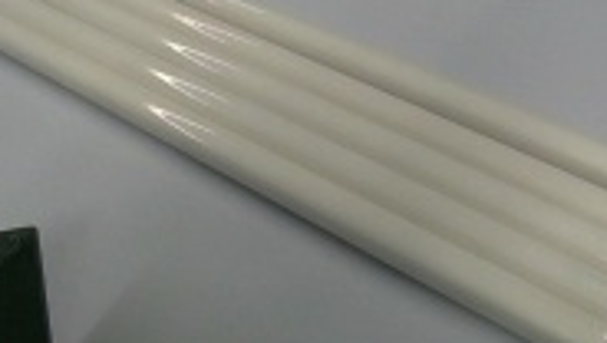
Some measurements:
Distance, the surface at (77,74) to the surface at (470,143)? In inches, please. 2.6 inches
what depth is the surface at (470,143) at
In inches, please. 4.5 inches
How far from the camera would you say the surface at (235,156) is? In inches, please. 4.5 inches
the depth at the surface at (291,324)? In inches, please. 4.1 inches
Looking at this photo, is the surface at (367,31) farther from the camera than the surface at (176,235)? yes
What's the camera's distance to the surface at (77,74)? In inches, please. 4.9 inches
